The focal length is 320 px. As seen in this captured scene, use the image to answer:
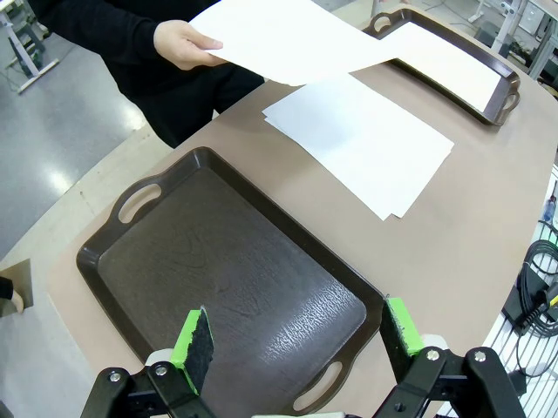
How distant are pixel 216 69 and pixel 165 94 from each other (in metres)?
0.145

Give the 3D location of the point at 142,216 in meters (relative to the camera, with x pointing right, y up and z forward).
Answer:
(-0.219, -0.005, 0.475)

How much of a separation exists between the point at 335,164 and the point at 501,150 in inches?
14.59

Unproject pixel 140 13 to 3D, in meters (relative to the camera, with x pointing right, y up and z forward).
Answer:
(-0.251, 0.365, 0.454)

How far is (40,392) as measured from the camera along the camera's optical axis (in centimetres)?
107.3

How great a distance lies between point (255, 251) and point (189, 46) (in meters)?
0.314

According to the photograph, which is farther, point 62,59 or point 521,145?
point 62,59

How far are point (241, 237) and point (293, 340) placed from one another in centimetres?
16.5

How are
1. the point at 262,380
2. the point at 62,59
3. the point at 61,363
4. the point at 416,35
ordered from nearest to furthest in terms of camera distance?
the point at 262,380 → the point at 416,35 → the point at 61,363 → the point at 62,59

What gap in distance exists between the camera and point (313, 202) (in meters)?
0.482

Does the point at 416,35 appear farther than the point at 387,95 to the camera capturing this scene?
Yes

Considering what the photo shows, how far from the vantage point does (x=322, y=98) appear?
1.903ft

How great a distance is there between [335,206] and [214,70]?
50.1 cm

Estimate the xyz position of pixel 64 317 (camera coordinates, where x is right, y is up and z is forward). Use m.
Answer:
(-0.347, -0.170, 0.408)

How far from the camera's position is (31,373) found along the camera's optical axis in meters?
1.113

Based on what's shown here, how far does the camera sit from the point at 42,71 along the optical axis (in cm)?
216.3

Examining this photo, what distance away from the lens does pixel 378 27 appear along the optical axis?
69.0 centimetres

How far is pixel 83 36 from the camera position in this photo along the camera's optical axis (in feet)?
1.344

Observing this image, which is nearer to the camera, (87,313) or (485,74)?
(87,313)

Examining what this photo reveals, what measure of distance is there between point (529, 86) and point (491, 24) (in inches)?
62.93

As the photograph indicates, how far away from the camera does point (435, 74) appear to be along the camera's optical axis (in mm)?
609

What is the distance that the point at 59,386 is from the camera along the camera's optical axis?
1100mm

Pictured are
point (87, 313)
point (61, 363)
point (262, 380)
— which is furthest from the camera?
point (61, 363)
